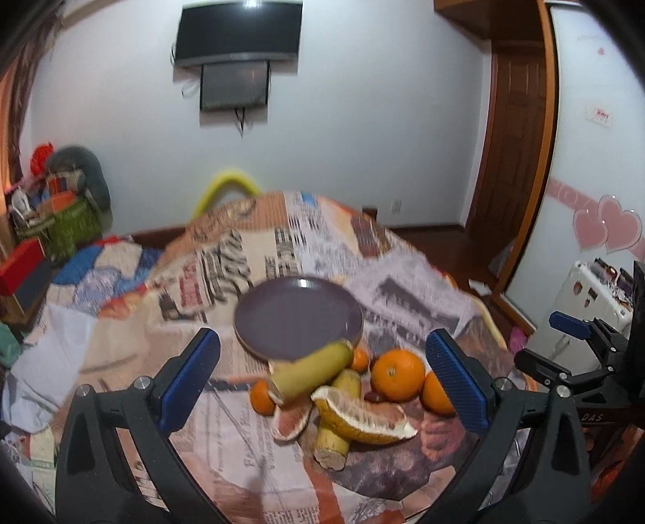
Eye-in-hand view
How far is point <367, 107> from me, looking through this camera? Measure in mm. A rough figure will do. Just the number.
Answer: 1429
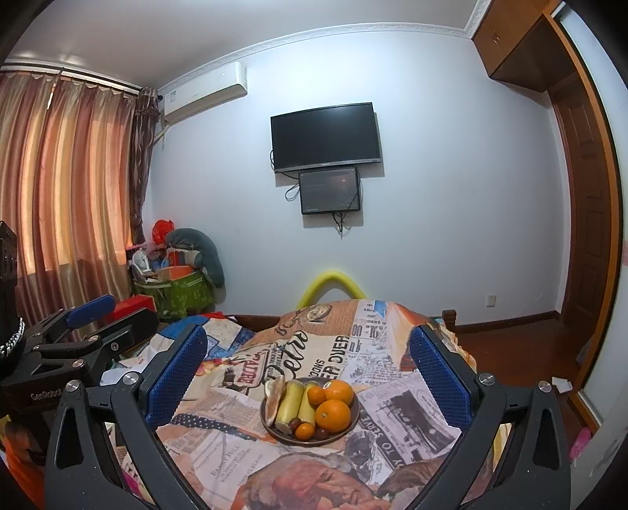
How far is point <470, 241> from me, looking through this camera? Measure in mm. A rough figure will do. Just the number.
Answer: 1433
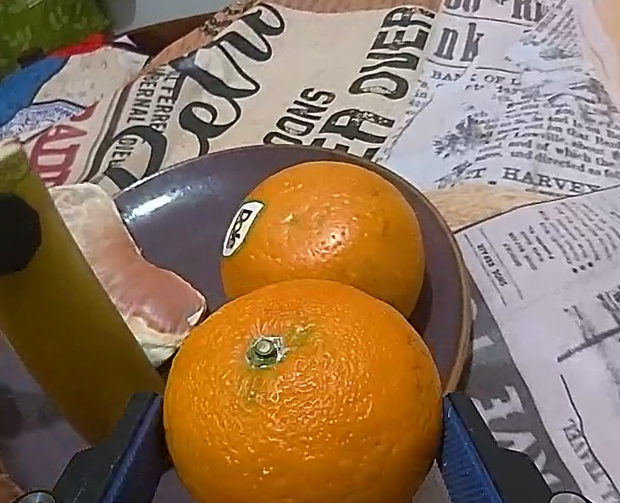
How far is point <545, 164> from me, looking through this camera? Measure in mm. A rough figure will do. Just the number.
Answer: 235
